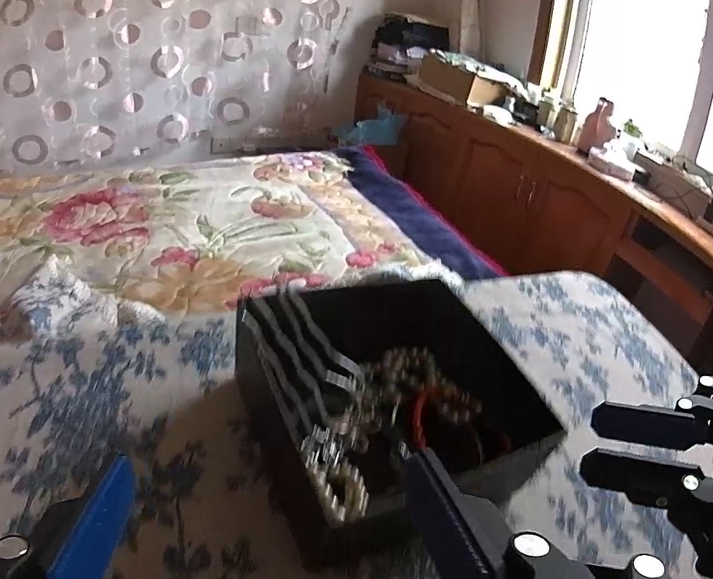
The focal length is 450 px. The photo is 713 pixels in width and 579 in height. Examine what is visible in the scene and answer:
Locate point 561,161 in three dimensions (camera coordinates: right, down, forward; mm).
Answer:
(695, -435, 1349)

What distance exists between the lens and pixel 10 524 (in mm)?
139

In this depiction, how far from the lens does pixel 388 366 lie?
0.261m

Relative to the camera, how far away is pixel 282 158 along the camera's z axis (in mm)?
1379

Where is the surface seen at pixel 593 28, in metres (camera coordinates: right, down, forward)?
(1.137, -1.200, 1.587)

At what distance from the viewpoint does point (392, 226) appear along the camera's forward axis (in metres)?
1.138

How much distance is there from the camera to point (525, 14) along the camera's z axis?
5.542 ft

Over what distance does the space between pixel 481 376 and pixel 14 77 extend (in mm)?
1988

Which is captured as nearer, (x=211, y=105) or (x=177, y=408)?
(x=177, y=408)

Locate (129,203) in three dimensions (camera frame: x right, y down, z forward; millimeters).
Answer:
(-557, -231, 1009)

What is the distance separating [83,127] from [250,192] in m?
1.059

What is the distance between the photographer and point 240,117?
1.939m

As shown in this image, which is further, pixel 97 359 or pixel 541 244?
pixel 541 244

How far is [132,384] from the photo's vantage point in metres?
0.229

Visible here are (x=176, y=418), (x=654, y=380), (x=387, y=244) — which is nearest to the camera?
(x=176, y=418)

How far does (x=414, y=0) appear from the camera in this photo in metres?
2.017

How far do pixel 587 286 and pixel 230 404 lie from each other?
15.67 inches

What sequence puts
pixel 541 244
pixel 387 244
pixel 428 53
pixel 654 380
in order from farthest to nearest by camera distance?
1. pixel 428 53
2. pixel 541 244
3. pixel 387 244
4. pixel 654 380

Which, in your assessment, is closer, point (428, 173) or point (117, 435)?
point (117, 435)

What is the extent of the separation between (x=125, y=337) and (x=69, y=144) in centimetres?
182.6

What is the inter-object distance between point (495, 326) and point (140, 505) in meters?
0.284

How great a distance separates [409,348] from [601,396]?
168 millimetres

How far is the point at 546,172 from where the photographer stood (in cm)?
140.8
